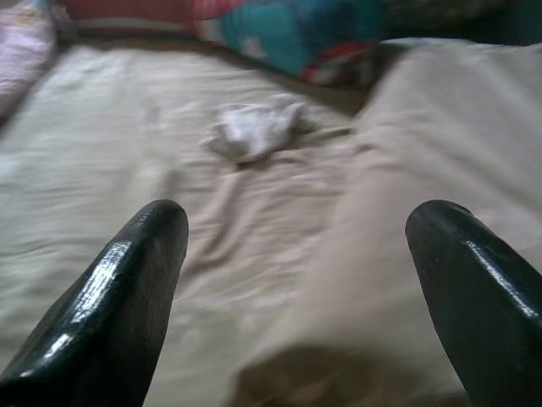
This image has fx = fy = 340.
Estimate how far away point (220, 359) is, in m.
0.323
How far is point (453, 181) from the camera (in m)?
0.340
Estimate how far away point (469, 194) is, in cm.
32.5
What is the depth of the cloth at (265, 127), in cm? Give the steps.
Real size: about 19.3 cm
Endpoints: (205, 139), (312, 119)
Apparent size = sqrt((312 - 205)^2 + (139 - 119)^2) = 109 px
Distance = focal length * real size / apparent size = 340 * 19.3 / 109 = 60.2 cm
